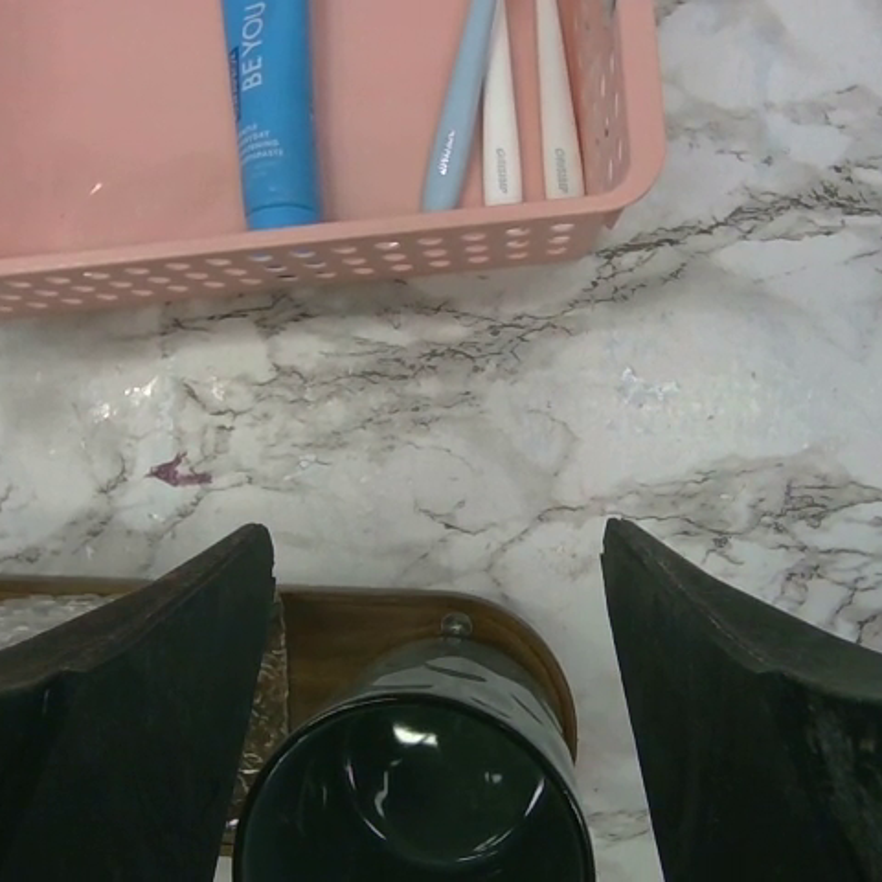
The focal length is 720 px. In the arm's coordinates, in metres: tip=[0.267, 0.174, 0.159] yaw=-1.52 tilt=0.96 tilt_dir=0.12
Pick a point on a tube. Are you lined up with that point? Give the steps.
Tube: pixel (265, 32)
Spot straight below the gripper: (486, 524)
Error right in the image: about -0.081 m
Error up in the image: about 0.192 m
Image right, in the arm's axes = (cos(yaw), sin(yaw)) = (cos(-1.52), sin(-1.52)) = (0.051, -0.999)
Image up, in the arm's axes = (-sin(yaw), cos(yaw)) = (0.999, 0.051)
Move = error right * image right + error up * image up = -0.081 * (0.051, -0.999) + 0.192 * (0.999, 0.051) = (0.188, 0.091) m
Goal = tip + move = (0.267, 0.174) + (0.188, 0.091) = (0.455, 0.265) m
Length of the move = sqrt(0.188^2 + 0.091^2) = 0.209 m
Lined up (within 0.02 m)? 0.209 >= 0.02, so no
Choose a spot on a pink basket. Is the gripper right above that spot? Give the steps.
Pink basket: pixel (61, 164)
Spot straight below the gripper: (486, 524)
Error right in the image: about -0.181 m
Error up in the image: about 0.156 m
Image right, in the arm's axes = (cos(yaw), sin(yaw)) = (cos(-1.52), sin(-1.52)) = (0.051, -0.999)
Image up, in the arm's axes = (-sin(yaw), cos(yaw)) = (0.999, 0.051)
Move = error right * image right + error up * image up = -0.181 * (0.051, -0.999) + 0.156 * (0.999, 0.051) = (0.147, 0.189) m
Goal = tip + move = (0.267, 0.174) + (0.147, 0.189) = (0.414, 0.363) m
Length of the move = sqrt(0.147^2 + 0.189^2) = 0.239 m
Lined up (within 0.02 m)? 0.239 >= 0.02, so no
